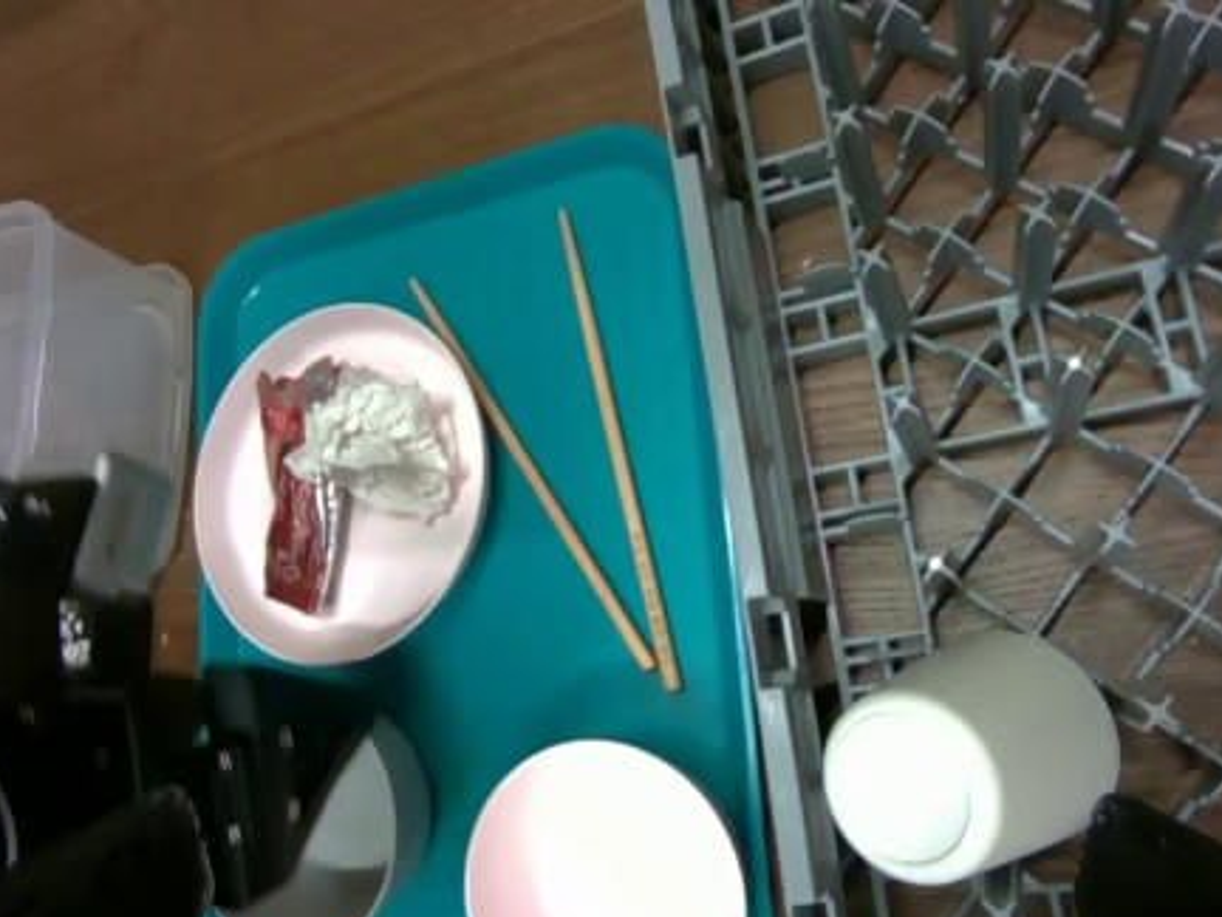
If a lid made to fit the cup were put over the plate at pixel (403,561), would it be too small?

yes

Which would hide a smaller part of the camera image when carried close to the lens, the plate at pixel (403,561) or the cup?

the cup

